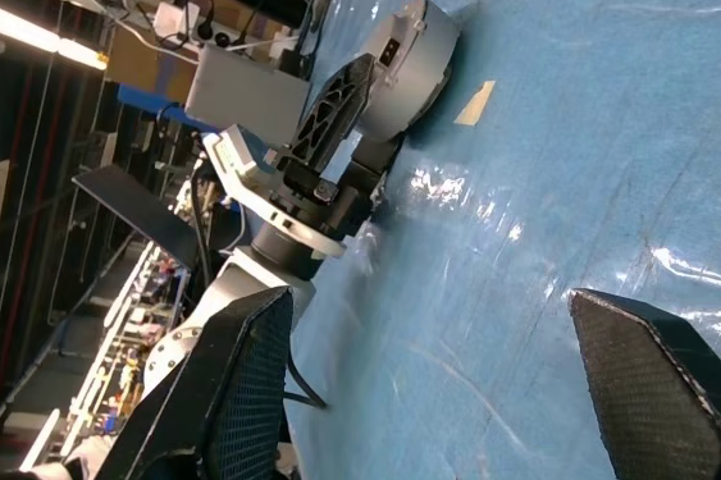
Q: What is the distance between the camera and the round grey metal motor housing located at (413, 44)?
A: 27.2 centimetres
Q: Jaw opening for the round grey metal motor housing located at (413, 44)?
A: 8.3 centimetres
